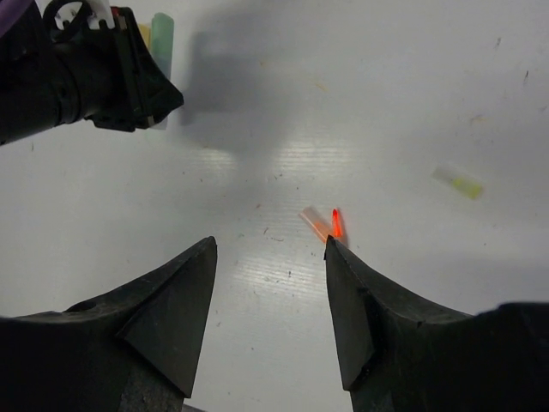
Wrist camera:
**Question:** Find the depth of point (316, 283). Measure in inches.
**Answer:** 13.4 inches

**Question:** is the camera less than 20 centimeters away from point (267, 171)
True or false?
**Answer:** false

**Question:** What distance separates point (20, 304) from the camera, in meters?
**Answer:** 0.522 meters

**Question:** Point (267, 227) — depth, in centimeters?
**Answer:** 36.0 centimeters

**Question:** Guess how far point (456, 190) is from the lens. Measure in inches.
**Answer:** 11.5 inches

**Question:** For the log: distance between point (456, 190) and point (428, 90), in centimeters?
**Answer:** 9.2 centimeters

